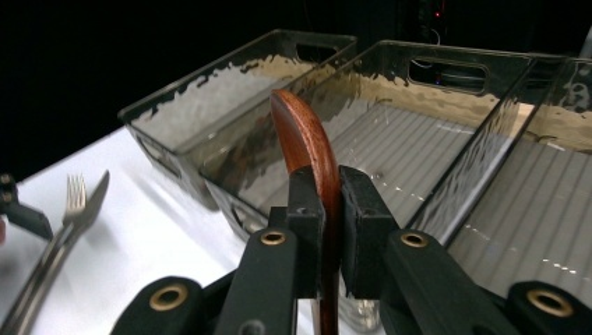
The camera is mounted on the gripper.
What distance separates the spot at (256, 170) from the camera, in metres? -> 0.278 m
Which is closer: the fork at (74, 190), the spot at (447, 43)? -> the fork at (74, 190)
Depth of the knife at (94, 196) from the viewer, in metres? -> 0.362 m
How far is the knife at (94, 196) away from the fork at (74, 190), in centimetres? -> 2.3 cm
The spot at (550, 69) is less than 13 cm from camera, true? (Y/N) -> N
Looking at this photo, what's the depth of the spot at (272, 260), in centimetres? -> 6.1 cm
